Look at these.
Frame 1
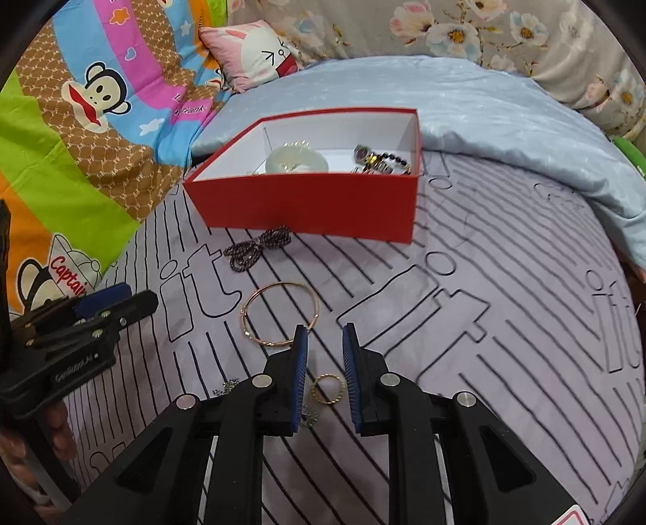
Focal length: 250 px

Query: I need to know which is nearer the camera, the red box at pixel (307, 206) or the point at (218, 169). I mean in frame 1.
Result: The red box at pixel (307, 206) is in front.
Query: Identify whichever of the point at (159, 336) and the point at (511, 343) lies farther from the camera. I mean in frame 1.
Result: The point at (159, 336) is further away.
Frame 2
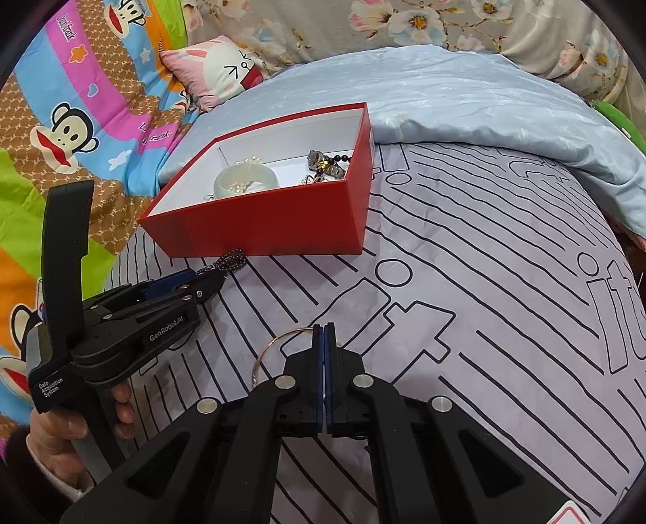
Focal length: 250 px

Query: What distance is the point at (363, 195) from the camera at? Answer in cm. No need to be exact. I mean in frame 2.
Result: Maybe 19 centimetres.
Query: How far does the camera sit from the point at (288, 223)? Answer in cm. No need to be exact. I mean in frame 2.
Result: The camera is 18 centimetres from the point at (288, 223).
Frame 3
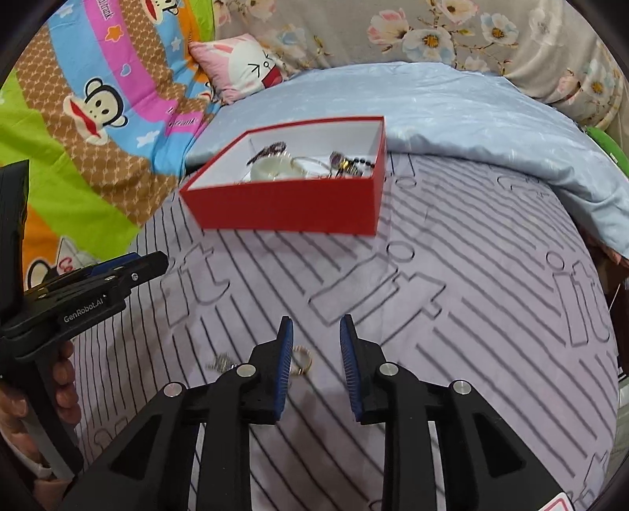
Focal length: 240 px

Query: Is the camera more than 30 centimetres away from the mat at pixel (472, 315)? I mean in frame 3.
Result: nope
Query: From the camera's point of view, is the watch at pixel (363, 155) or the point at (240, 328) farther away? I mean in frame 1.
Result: The watch at pixel (363, 155) is further away.
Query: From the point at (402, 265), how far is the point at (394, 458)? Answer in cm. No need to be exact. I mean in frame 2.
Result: I'd say 14 centimetres.
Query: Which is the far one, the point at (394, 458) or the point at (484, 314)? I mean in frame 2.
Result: My answer is the point at (484, 314).
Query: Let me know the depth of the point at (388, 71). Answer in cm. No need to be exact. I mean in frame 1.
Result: I'd say 60 centimetres.
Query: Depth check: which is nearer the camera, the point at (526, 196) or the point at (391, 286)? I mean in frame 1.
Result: The point at (391, 286).
